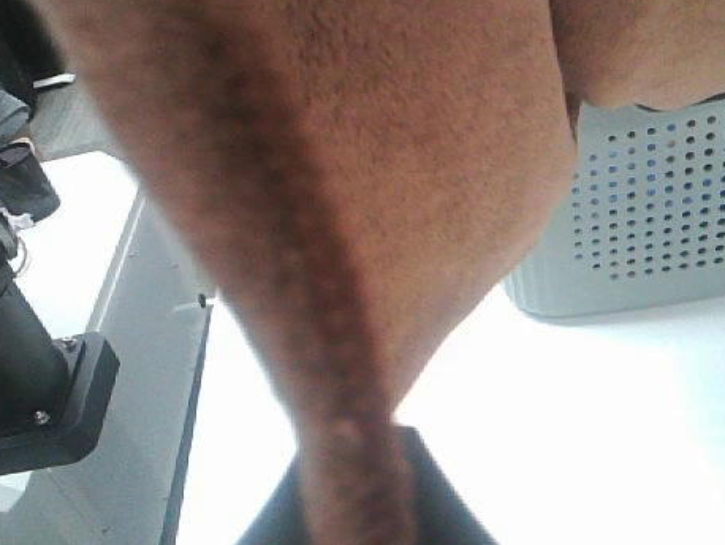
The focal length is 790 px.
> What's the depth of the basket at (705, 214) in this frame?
Roughly 0.465 metres from the viewpoint.
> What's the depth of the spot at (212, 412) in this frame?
Roughly 0.547 metres from the viewpoint.
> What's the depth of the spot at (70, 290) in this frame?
Roughly 1.321 metres from the viewpoint.
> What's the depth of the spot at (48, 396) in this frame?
Roughly 0.509 metres from the viewpoint.
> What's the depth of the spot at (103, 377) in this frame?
Roughly 0.532 metres from the viewpoint.
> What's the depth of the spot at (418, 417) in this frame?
Roughly 0.503 metres from the viewpoint.
